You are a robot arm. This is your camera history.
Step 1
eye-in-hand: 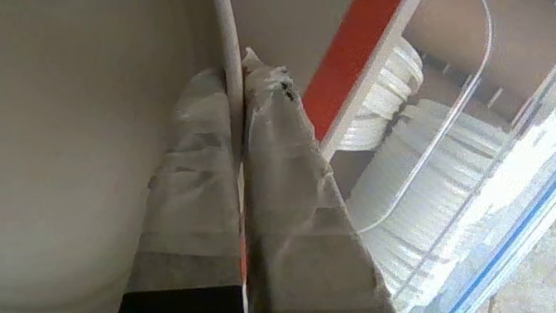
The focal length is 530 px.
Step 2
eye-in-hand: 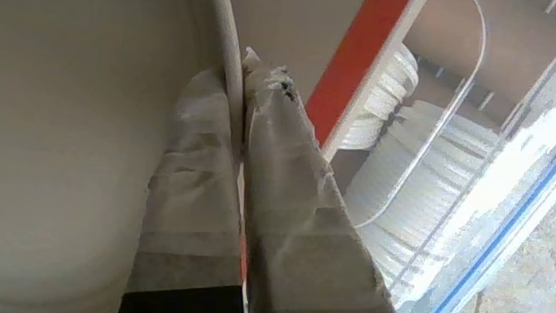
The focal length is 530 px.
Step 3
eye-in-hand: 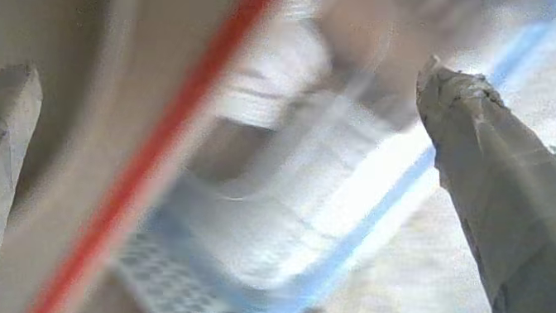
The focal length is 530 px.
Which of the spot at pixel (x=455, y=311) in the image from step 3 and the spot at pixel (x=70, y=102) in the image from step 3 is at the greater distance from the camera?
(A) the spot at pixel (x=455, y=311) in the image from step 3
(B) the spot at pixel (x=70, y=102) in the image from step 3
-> (A)
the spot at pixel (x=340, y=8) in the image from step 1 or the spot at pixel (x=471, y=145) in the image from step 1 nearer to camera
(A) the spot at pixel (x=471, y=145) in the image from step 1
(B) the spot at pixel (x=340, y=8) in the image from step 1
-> (B)
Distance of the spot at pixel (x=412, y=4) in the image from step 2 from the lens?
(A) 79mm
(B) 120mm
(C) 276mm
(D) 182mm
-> (B)
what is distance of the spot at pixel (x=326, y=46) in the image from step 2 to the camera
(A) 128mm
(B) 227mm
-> (A)
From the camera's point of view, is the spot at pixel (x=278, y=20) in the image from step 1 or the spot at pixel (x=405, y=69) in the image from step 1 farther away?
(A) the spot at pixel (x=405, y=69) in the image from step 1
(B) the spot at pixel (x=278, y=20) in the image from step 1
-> (A)
